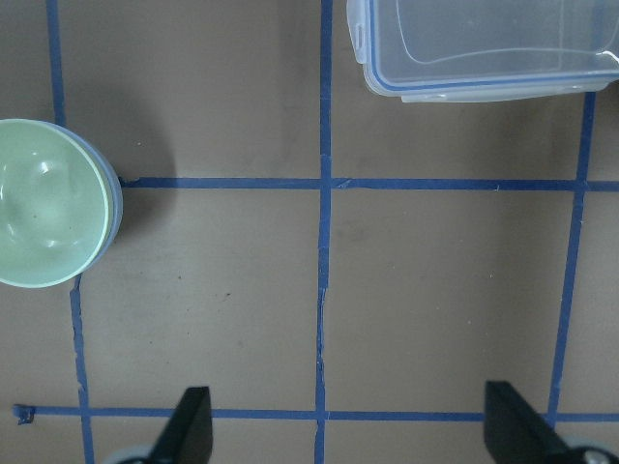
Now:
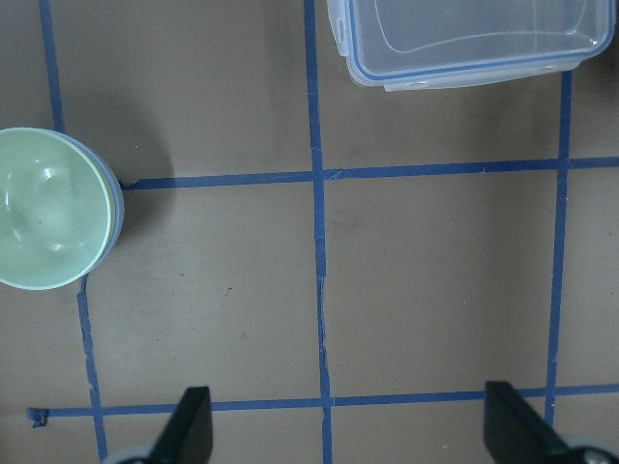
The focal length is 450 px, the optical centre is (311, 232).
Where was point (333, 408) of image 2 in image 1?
[327, 422]
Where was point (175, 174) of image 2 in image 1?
[178, 174]
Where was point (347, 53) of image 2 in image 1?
[365, 61]
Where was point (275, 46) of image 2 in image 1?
[288, 47]
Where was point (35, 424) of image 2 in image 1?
[20, 421]
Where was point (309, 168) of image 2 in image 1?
[317, 176]
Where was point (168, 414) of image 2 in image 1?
[161, 416]
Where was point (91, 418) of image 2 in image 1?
[78, 417]
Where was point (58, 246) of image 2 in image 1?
[52, 243]
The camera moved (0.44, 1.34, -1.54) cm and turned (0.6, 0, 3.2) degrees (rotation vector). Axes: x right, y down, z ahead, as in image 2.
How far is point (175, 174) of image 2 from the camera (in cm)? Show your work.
In image 1: (178, 174)
Lens distortion: small
Without the rotation = (178, 174) rotated by (-0.6, 0, -3.2) degrees = (175, 186)
Disparity in y = 186 - 174 = 12 px
Pixels from centre = 186 - 232 = -46 px
Depth = (focal length · move down - pixels from centre · move ahead) / disparity = (450 · 1.34 - (-46) · (-1.54)) / 12 = (603 - 70.84) / 12 = 532.16 / 12 = 44.3 cm
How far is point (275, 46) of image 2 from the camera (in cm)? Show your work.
In image 1: (288, 47)
Lens distortion: small
Without the rotation = (288, 47) rotated by (-0.6, 0, -3.2) degrees = (278, 54)
Disparity in y = 54 - 46 = 8 px, too small to triangulate
Estimated depth ≈ 41.9 cm
